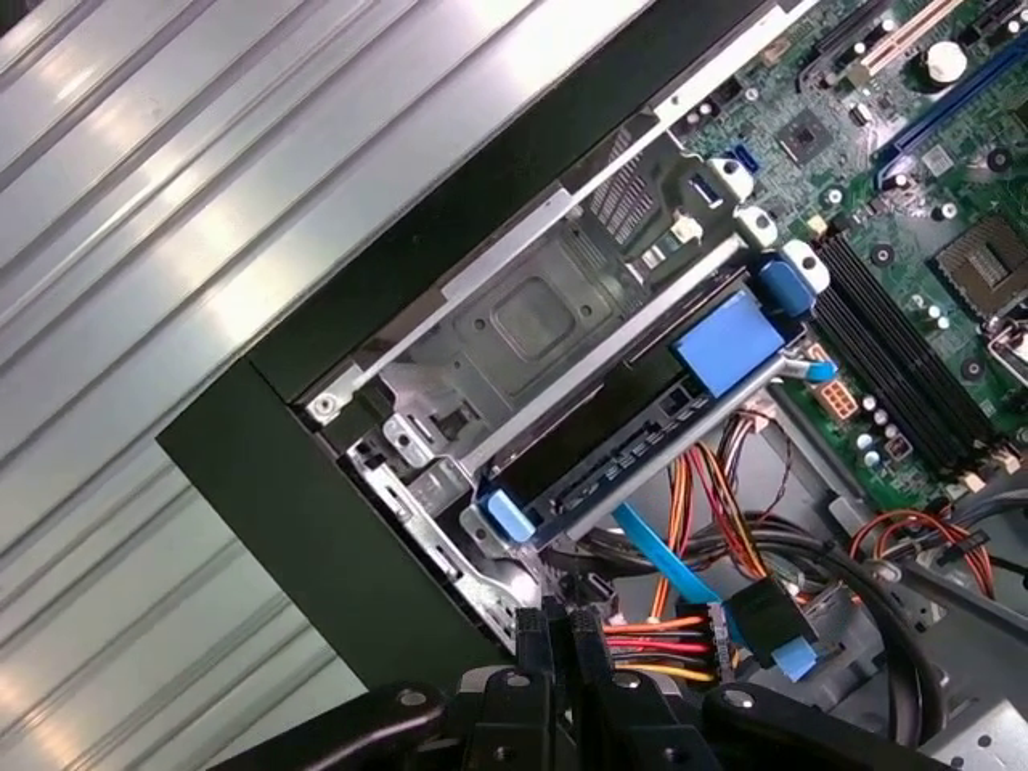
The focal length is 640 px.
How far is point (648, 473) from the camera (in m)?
0.199
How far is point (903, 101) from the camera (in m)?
0.318
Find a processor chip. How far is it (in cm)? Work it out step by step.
Location: (983, 264)
Endpoints: (963, 233), (1016, 302)
Apparent size = √((1016 - 963)² + (302 - 233)²) = 87 px
Actual size ≈ 4.4 cm
Distance = focal length · actual size / apparent size = 640 · 4.4 / 87 = 32.4 cm
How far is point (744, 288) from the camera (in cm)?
18.8
